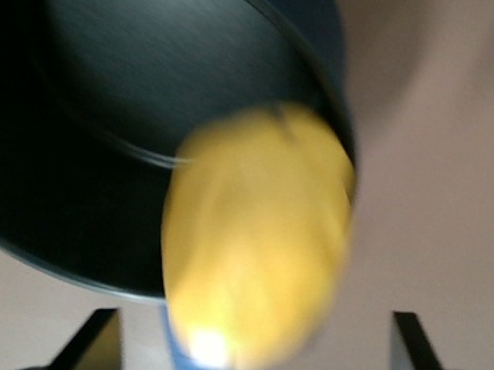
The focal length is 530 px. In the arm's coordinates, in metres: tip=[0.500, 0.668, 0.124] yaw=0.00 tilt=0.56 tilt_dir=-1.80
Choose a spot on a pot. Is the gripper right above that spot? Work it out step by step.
Pot: pixel (34, 121)
Where the gripper would land: (261, 320)
Gap right in the picture: about -0.128 m
Gap up in the picture: about -0.002 m
Picture right, in the arm's axes = (cos(yaw), sin(yaw)) = (cos(0.00), sin(0.00)) = (1.000, 0.000)
Picture up, in the arm's axes = (-sin(yaw), cos(yaw)) = (0.000, 1.000)
Move = gap right * picture right + gap up * picture up = -0.128 * (1.000, 0.000) + (-0.002) * (0.000, 1.000) = (-0.128, -0.002) m
New position = tip + move = (0.500, 0.668) + (-0.128, -0.002) = (0.372, 0.666) m
Length of the move = sqrt((-0.128)^2 + (-0.002)^2) = 0.128 m
Lined up (within 0.02 m)? 0.128 >= 0.02, so no
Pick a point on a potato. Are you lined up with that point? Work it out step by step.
Potato: pixel (257, 237)
Where the gripper would land: (261, 320)
Gap right in the picture: about -0.003 m
Gap up in the picture: about 0.018 m
Picture right, in the arm's axes = (cos(yaw), sin(yaw)) = (cos(0.00), sin(0.00)) = (1.000, 0.000)
Picture up, in the arm's axes = (-sin(yaw), cos(yaw)) = (0.000, 1.000)
Move = gap right * picture right + gap up * picture up = -0.003 * (1.000, 0.000) + 0.018 * (0.000, 1.000) = (-0.003, 0.018) m
New position = tip + move = (0.500, 0.668) + (-0.003, 0.018) = (0.497, 0.686) m
Length of the move = sqrt((-0.003)^2 + 0.018^2) = 0.018 m
Lined up (within 0.02 m)? 0.018 < 0.02, so yes
